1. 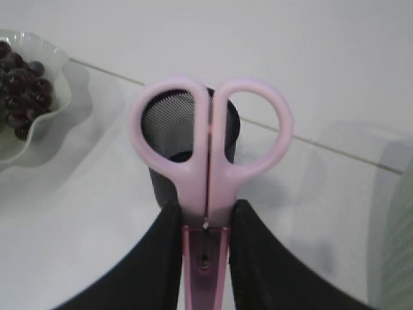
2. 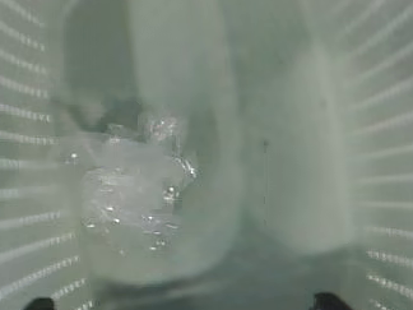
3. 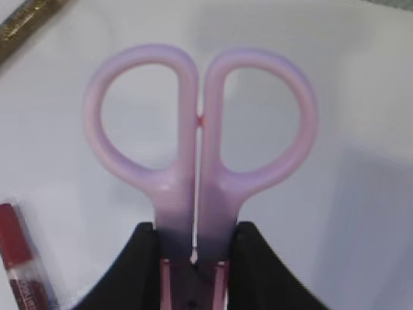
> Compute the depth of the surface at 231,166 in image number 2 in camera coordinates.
287 millimeters
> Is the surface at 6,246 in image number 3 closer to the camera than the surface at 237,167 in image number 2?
yes
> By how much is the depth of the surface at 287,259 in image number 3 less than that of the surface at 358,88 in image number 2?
39 millimeters
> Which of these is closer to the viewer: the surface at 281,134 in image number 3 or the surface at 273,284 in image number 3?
the surface at 273,284 in image number 3
